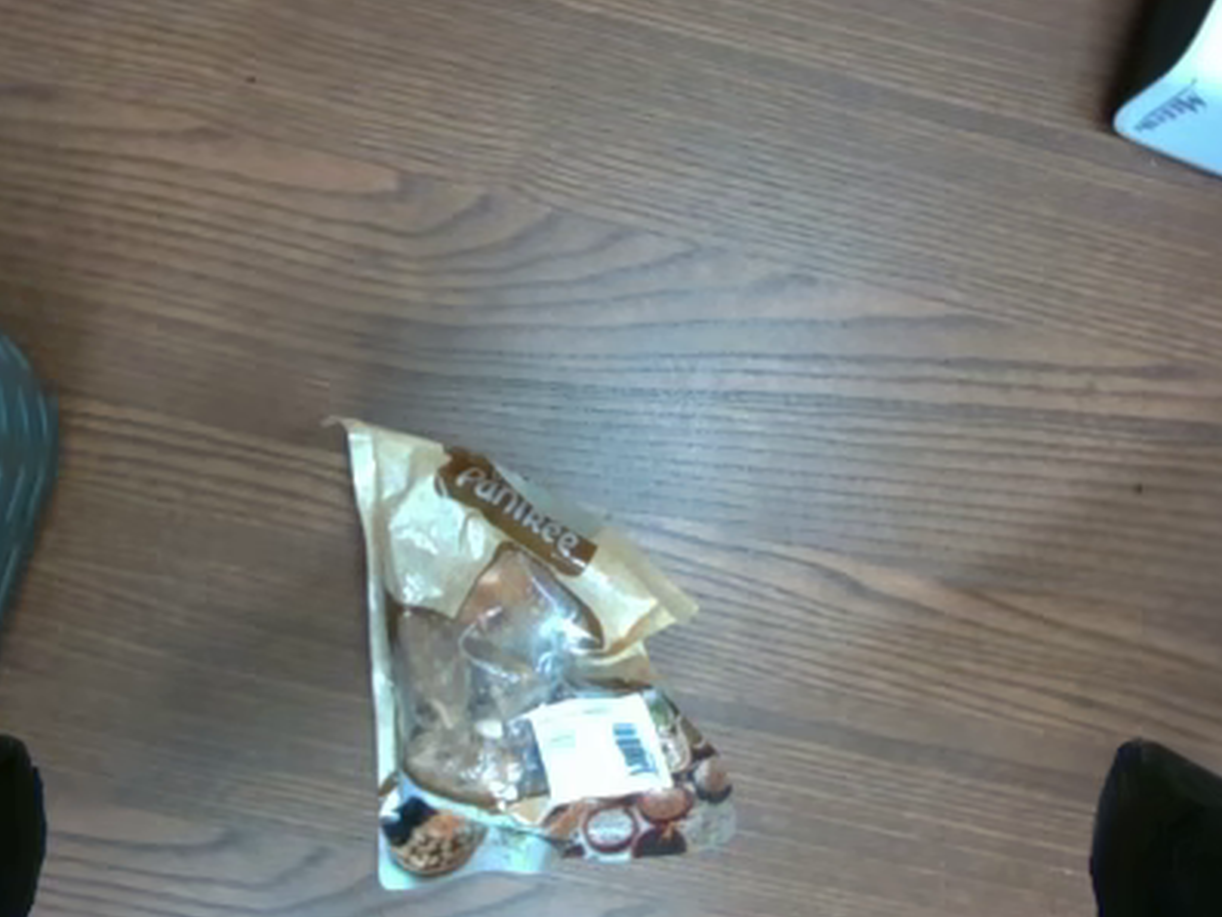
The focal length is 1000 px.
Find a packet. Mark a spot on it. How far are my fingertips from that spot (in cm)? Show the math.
Where the fingertips would meet: at (547, 797), depth ≈ 9.5 cm
Packet: at (546, 764), depth ≈ 42.1 cm
Ahead = object depth − fingertip depth = 42.1 − 9.5 = 32.6 cm
Right of the fingertips ≈ -0.4 cm
Down from the fingertips ≈ 10.2 cm
Straight-line distance = √(ahead² + right² + down²) = √(32.6² + (-0.4)² + 10.2²) = 34.2 cm
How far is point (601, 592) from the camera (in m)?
0.430
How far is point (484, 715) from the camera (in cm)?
42.5
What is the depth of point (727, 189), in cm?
44.0
